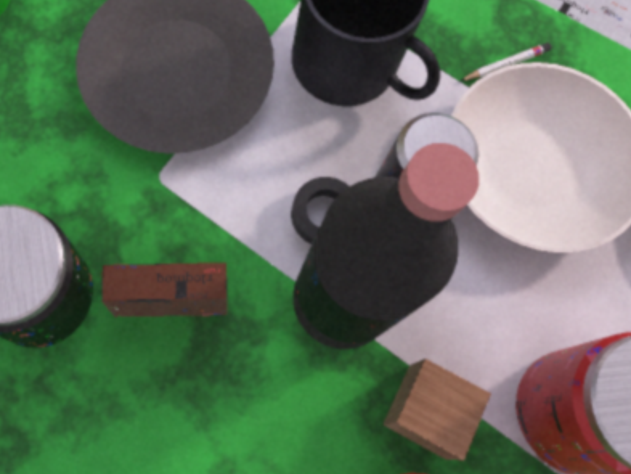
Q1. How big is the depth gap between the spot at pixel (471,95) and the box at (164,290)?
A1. The distance from the camera to the spot at pixel (471,95) exceeds that to the box at (164,290) by 107 millimetres.

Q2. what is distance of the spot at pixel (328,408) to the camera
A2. In this image, the depth of the spot at pixel (328,408) is roughly 616 millimetres.

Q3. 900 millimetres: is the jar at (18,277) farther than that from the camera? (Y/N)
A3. N

